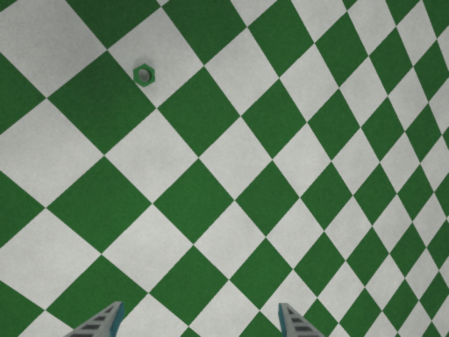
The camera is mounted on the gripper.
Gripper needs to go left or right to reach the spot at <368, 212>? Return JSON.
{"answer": "right"}
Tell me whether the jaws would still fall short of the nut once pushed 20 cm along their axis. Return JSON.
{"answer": false}
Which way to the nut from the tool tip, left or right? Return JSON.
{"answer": "left"}
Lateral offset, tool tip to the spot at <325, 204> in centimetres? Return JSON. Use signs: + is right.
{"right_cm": 10.4}
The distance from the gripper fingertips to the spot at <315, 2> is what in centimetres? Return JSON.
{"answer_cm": 25.8}
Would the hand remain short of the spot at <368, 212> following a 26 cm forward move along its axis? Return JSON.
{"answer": false}
